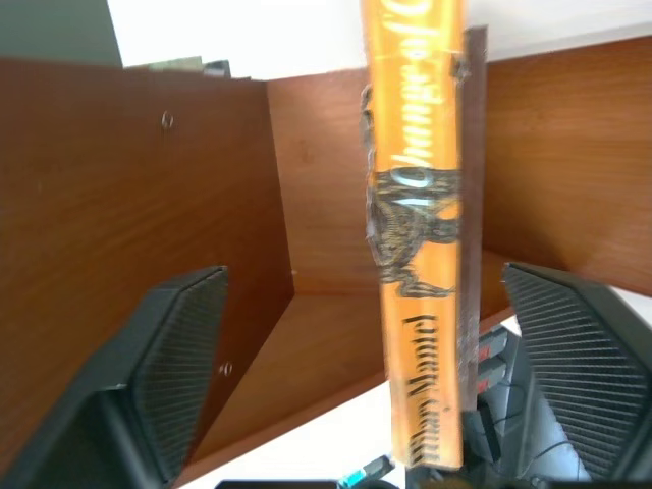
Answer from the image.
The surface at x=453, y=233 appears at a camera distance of 0.114 m.
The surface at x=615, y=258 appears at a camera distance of 0.285 m.
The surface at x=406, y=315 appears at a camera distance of 0.124 m.
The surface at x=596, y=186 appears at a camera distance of 0.281 m.
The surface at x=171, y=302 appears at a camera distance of 0.077 m.
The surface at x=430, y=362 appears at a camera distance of 0.130 m.
